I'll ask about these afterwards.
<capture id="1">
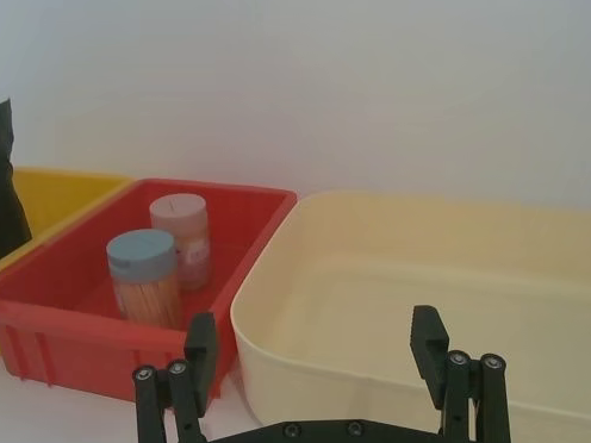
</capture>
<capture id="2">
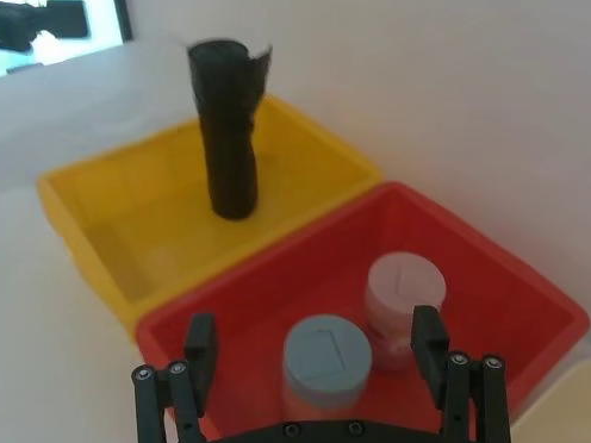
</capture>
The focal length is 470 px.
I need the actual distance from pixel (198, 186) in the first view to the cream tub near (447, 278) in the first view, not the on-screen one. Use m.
0.267
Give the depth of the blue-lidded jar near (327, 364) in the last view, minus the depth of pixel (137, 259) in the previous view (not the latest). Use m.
-0.069
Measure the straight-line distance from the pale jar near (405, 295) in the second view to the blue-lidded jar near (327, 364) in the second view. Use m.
0.073
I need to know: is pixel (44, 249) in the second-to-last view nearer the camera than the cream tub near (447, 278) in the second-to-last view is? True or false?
true
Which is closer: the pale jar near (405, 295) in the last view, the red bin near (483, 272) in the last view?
pale jar
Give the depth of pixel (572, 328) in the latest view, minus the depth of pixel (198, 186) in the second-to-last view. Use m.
-0.193
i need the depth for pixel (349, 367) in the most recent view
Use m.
0.257
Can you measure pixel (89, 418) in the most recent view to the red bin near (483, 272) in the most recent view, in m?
0.299
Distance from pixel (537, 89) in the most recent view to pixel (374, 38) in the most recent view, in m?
0.167
